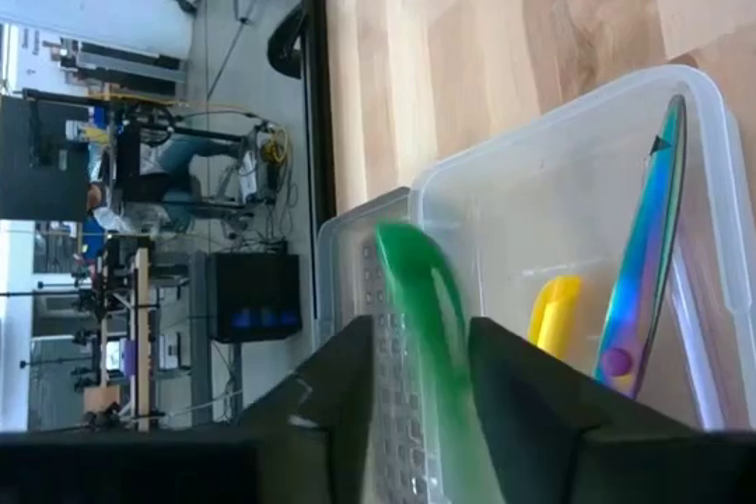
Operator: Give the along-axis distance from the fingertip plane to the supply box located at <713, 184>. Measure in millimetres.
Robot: 40 millimetres along the approach axis.
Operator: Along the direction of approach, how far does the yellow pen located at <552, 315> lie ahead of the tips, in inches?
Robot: 2.8 inches more.
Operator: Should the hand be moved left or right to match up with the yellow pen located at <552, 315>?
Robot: Right, that's it.
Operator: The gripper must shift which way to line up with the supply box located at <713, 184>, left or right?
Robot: Right.
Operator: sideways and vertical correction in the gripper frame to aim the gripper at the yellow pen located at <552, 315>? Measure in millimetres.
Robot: Move the gripper 61 millimetres right and 32 millimetres down.
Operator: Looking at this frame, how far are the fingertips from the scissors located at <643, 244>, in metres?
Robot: roughly 0.093 metres
